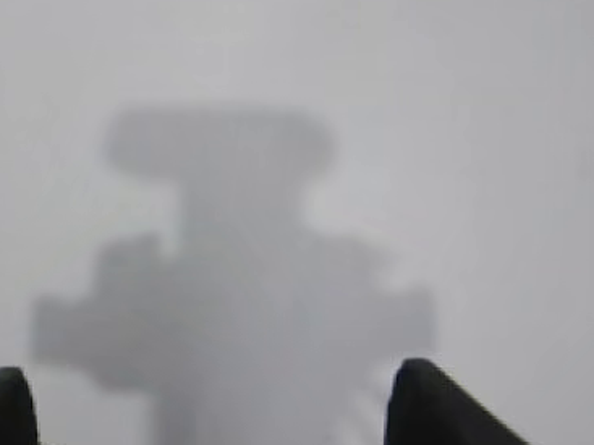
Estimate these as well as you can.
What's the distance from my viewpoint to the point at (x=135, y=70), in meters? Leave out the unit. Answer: 0.315
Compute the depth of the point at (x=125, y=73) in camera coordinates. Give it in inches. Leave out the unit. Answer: 12.4
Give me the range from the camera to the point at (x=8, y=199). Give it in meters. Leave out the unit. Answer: 0.296
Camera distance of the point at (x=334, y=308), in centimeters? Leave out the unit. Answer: 30.2
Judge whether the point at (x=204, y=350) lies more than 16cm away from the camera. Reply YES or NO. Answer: YES
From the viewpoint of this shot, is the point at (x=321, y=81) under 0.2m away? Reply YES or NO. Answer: NO
